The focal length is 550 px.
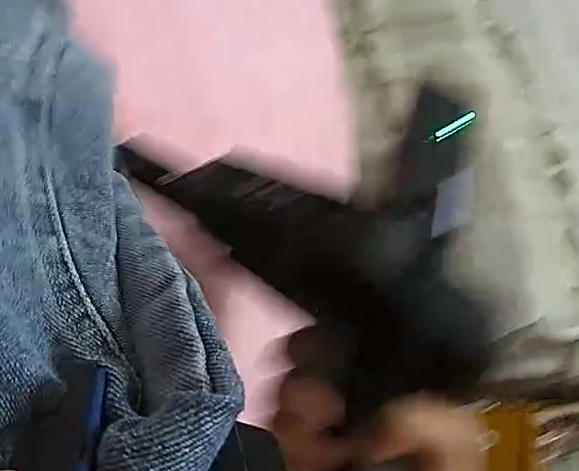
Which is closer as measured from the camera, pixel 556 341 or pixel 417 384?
pixel 417 384

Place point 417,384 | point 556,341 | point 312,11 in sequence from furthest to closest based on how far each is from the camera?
point 556,341 > point 312,11 > point 417,384

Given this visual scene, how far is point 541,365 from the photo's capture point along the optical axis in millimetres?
1098

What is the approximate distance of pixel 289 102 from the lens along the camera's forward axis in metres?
0.52

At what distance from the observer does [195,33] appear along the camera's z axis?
1.259 feet

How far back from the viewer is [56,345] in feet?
0.42

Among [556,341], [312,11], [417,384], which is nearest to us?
[417,384]

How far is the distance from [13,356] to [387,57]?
1.32m

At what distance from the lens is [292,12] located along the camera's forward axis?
62.6 cm

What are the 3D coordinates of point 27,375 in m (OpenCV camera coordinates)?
(-0.062, 0.034, 0.119)

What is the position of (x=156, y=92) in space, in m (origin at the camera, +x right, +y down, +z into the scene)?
(-0.076, -0.085, 0.315)

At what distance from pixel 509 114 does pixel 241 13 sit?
93.1 cm

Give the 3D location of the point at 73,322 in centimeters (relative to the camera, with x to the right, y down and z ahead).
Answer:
(-5.5, 2.3, 13.3)

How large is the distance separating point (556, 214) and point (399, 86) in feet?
1.53

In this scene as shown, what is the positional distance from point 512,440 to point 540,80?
2.747ft

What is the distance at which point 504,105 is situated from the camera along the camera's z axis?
122.2cm

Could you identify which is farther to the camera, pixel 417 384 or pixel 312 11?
pixel 312 11

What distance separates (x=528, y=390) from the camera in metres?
1.15

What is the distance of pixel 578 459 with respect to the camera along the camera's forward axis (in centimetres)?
115.4

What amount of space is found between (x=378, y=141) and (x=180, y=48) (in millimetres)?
934

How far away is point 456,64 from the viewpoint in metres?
1.27

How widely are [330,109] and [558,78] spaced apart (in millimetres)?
958
